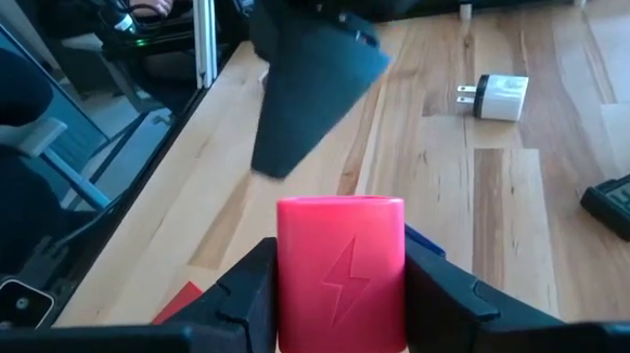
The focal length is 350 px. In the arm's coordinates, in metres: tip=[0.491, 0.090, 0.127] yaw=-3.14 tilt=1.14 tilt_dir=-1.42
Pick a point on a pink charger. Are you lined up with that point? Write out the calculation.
Pink charger: at (341, 274)
Where the gripper would land, going straight down: (342, 250)
Offset right in the image ≈ 0.003 m
Offset up in the image ≈ -0.019 m
Image right, in the arm's axes = (cos(yaw), sin(yaw)) = (cos(-3.14), sin(-3.14)) = (-1.000, -0.002)
Image up, in the arm's axes = (-sin(yaw), cos(yaw)) = (0.002, -1.000)
Move = offset right · image right + offset up · image up = 0.003 · (-1.000, -0.002) + (-0.019) · (0.002, -1.000) = (-0.003, 0.019) m
Target = tip + move = (0.491, 0.090) + (-0.003, 0.019) = (0.488, 0.109) m
Distance to move = √((-0.003)² + 0.019²) = 0.019 m
Lined up (within 0.02 m)? 0.019 < 0.02, so yes
